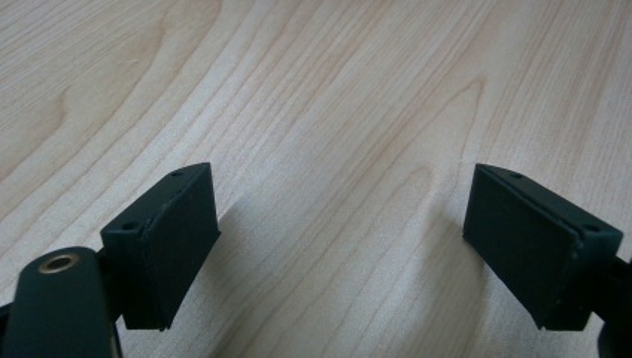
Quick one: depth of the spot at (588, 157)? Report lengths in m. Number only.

0.115

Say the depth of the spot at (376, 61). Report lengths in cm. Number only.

13.6

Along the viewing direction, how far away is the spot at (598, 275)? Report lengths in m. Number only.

0.060

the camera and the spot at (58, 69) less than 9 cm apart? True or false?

False

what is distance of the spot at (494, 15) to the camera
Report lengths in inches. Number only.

5.9

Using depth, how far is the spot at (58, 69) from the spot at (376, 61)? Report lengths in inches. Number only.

5.2

